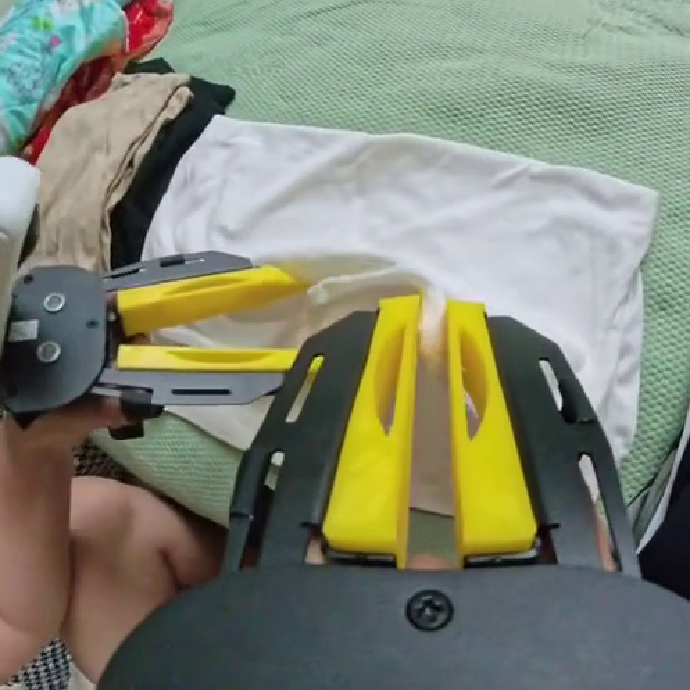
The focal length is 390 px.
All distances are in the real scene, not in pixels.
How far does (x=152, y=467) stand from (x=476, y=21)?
645 mm

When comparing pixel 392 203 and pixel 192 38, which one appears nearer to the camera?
pixel 392 203

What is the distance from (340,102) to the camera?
0.372 meters

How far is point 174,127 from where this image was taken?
406 mm

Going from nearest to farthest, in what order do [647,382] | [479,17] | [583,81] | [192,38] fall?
[647,382] → [583,81] → [479,17] → [192,38]

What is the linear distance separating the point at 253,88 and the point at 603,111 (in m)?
0.407

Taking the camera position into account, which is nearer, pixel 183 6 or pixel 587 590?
pixel 587 590

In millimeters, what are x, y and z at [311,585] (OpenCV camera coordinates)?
(-7, 35, 52)

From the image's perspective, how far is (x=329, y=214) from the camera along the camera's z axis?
1.168 feet

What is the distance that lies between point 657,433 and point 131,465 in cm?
56.4

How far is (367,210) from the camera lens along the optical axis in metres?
0.344

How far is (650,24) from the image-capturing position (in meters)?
0.273

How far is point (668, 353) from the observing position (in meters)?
0.239

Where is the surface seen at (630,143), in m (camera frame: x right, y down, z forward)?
(0.266, -0.196, 0.269)

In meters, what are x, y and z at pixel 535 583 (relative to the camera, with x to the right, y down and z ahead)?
(0.025, 0.035, 0.045)

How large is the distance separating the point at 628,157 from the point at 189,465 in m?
0.544

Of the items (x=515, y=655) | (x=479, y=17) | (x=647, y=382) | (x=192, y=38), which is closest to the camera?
(x=515, y=655)

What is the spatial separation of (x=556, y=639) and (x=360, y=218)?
13.58 inches

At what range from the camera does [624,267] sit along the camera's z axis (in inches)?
10.11

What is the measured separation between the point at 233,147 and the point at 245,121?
42 millimetres

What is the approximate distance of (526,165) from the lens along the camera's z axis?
0.297m

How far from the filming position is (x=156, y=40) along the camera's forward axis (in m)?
0.542

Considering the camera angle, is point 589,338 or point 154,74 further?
point 154,74
